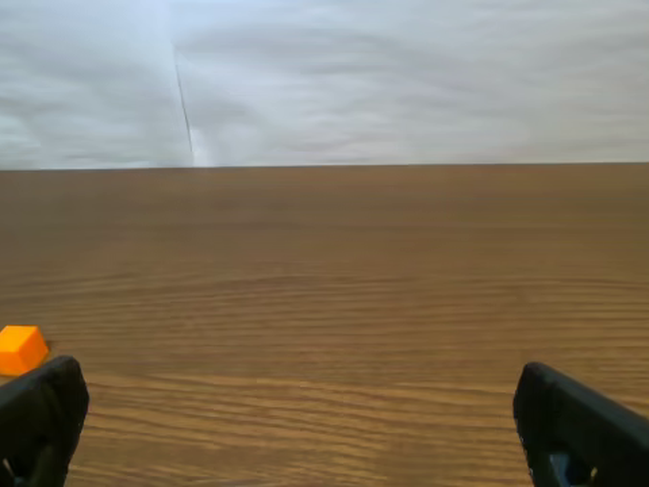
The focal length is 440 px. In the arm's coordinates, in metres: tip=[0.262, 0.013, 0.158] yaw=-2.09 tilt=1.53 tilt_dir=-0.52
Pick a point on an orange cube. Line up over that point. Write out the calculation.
Orange cube: pixel (16, 348)
Where the gripper would land: below the image
Gap right in the image: about -0.217 m
Gap up in the image: about 0.165 m
Image right, in the arm's axes = (cos(yaw), sin(yaw)) = (cos(-2.09), sin(-2.09)) = (-0.496, -0.868)
Image up, in the arm's axes = (-sin(yaw), cos(yaw)) = (0.868, -0.496)
Move = gap right * image right + gap up * image up = -0.217 * (-0.496, -0.868) + 0.165 * (0.868, -0.496) = (0.251, 0.107) m
New position = tip + move = (0.262, 0.013) + (0.251, 0.107) = (0.513, 0.120) m
Length of the move = sqrt(0.251^2 + 0.107^2) = 0.273 m
Already lined up (within 0.02 m)? 0.273 >= 0.02, so no
